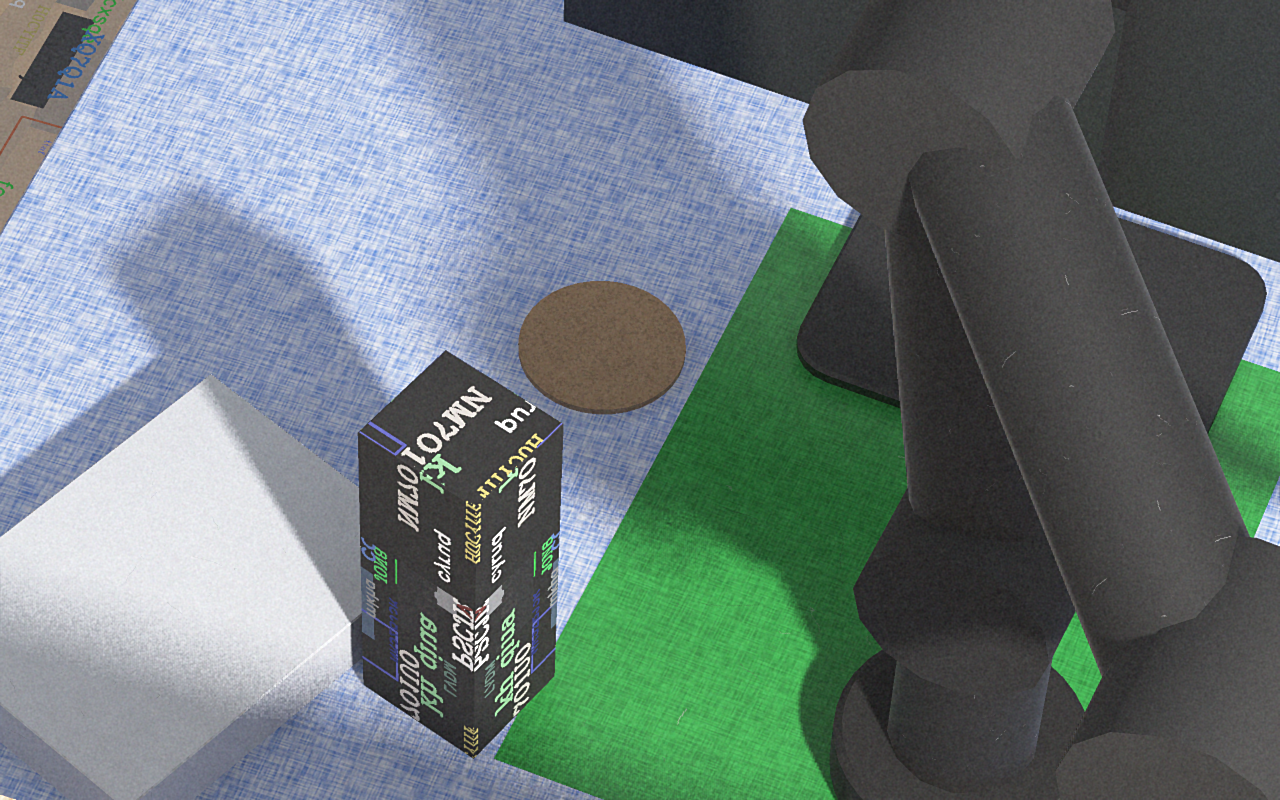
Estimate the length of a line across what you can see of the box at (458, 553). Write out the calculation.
Physical size ~ 9.5 cm
Endpoints: (360, 550), (558, 558)
Size in the image = sqrt((558 - 360)**2 + (558 - 550)**2) = 198 px
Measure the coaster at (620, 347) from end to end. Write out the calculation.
Physical size ~ 8.8 cm
Endpoints: (518, 347), (685, 347)
Size in the image = 685 - 518 = 167 px
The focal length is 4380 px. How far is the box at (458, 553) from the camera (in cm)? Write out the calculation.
Distance from the camera = focal length * physical size / size in the image = 4380 * 9.5 / 198 = 210.2 cm
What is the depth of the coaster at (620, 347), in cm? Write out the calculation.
Distance from the camera = focal length * physical size / size in the image = 4380 * 8.8 / 167 = 230.8 cm
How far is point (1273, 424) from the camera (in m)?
2.297
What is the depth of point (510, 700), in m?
2.145
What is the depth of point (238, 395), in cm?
223.7
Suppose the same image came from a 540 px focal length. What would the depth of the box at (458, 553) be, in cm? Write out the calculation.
Distance from the camera = focal length * physical size / size in the image = 540 * 9.5 / 198 = 25.9 cm
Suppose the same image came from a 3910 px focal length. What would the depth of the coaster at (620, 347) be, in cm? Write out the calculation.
Distance from the camera = focal length * physical size / size in the image = 3910 * 8.8 / 167 = 206.0 cm
